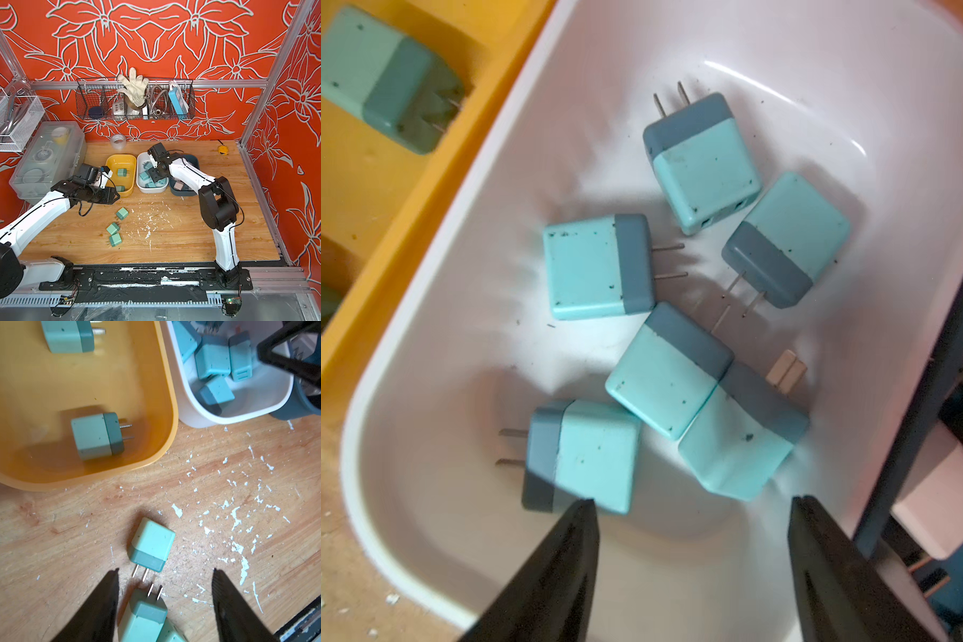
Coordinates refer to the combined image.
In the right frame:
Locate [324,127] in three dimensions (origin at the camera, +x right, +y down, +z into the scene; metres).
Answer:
(-0.157, -0.091, 0.204)

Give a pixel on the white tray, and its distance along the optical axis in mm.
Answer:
(413,333), 142 mm

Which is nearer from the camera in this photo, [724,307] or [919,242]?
[919,242]

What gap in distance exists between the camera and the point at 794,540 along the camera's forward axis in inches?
3.30

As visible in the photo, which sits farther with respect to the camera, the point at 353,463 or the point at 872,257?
the point at 872,257

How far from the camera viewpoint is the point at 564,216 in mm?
187

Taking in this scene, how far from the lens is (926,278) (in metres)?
0.113

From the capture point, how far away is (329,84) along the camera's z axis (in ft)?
0.570

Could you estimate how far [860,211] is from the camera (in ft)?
0.551

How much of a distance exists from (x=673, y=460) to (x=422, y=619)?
5.52 inches

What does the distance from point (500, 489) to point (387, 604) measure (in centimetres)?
8.7

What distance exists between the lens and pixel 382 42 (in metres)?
0.171

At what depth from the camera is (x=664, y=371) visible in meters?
0.155

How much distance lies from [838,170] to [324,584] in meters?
0.317

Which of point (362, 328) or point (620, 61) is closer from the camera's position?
point (362, 328)

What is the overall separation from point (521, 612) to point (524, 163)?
0.445ft

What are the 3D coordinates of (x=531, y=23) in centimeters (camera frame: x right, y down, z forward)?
(-3.8, -9.8, 13.2)

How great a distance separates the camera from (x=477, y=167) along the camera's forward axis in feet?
0.442
